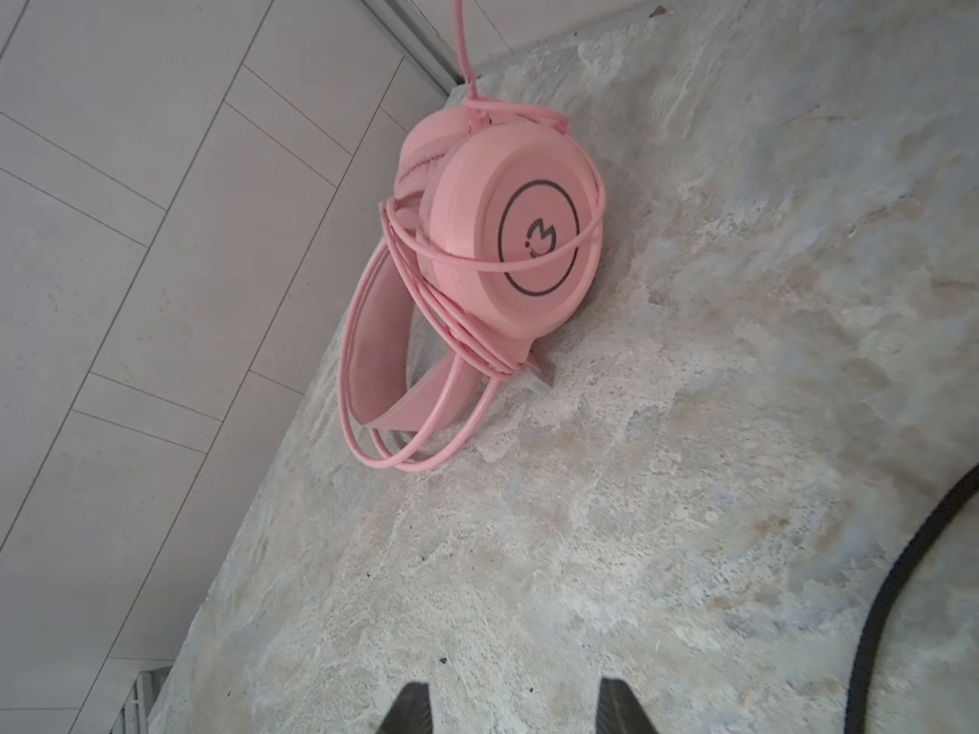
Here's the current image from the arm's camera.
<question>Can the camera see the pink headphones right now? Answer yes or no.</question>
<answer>yes</answer>
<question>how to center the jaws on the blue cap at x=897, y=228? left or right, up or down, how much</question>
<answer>not found</answer>
